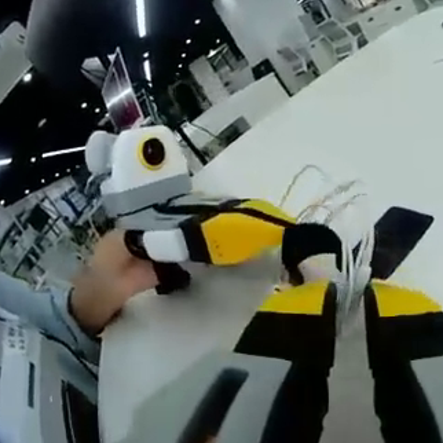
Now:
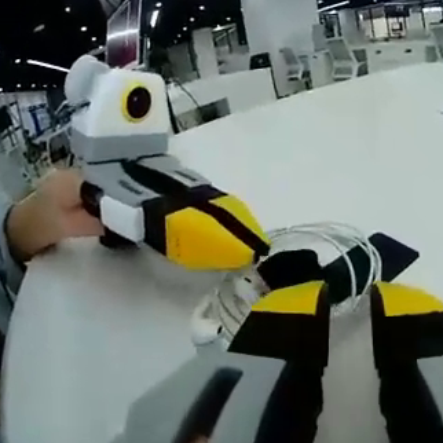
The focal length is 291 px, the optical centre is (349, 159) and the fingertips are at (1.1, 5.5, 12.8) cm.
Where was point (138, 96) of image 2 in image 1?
[151, 148]
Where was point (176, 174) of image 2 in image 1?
[203, 200]
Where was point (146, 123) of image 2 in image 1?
[167, 167]
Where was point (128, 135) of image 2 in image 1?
[154, 182]
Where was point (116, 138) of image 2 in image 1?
[143, 187]
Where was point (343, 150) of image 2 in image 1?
[352, 131]
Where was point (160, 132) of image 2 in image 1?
[182, 173]
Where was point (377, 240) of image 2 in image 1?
[392, 215]
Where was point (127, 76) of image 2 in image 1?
[135, 134]
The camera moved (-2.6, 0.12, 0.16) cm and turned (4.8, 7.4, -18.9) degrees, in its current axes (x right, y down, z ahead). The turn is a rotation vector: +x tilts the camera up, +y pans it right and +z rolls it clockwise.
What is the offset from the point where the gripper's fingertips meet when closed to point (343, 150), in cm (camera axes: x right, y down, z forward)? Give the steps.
Match in image 1: (352, 131)
Lens distortion: small
Corrected for the turn = (352, 131) rotated by (-4.8, -7.4, 18.9) degrees = (320, 151)
Parallax in x = 320 − 343 = -23 px
Pixels from centre = 320 − 349 = -29 px
Depth = (focal length × move right − pixels from centre × move ahead) ÷ parallax = (291 × (-2.6) − (-29) × 0.16) ÷ (-23) = (-756.6 − (-4.64)) ÷ (-23) = -751.96 ÷ (-23) = 32.7 cm
Right of the camera = (x − centre x) × depth ÷ focal length = (343 − 349) × 32.7 ÷ 291 = -0.7 cm
Down from the camera = (y − centre y) × depth ÷ focal length = (150 − 159) × 32.7 ÷ 291 = -1.0 cm
From the fingertips = (right, down, depth) − fingertips = (-0.7, -1.0, 32.7) − (1.1, 5.5, 12.8) = (-1.8, -6.5, 19.9) cm
Between the fingers? no
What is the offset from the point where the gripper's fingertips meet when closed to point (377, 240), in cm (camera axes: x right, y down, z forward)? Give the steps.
Match in image 1: (392, 215)
Lens distortion: small
Corrected for the turn = (392, 215) rotated by (-4.8, -7.4, 18.9) degrees = (331, 245)
Parallax in x = 331 − 377 = -46 px
Pixels from centre = 331 − 349 = -18 px
Depth = (focal length × move right − pixels from centre × move ahead) ÷ parallax = (291 × (-2.6) − (-18) × 0.16) ÷ (-46) = (-756.6 − (-2.88)) ÷ (-46) = -753.72 ÷ (-46) = 16.4 cm
Right of the camera = (x − centre x) × depth ÷ focal length = (377 − 349) × 16.4 ÷ 291 = 1.6 cm
Down from the camera = (y − centre y) × depth ÷ focal length = (240 − 159) × 16.4 ÷ 291 = 4.6 cm
From the fingertips = (right, down, depth) − fingertips = (1.6, 4.6, 16.4) − (1.1, 5.5, 12.8) = (0.5, -0.9, 3.6) cm
Between the fingers? no
